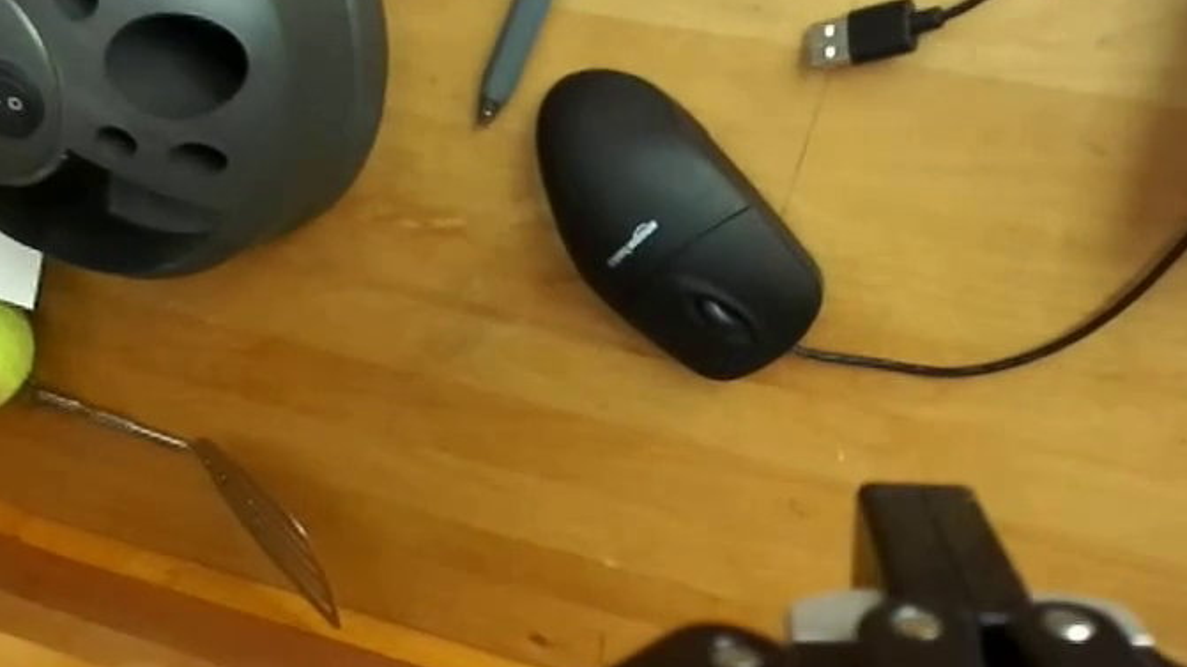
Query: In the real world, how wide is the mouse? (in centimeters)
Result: Roughly 5.7 centimetres.
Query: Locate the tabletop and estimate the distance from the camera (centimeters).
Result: (1163,446), 39.2 centimetres
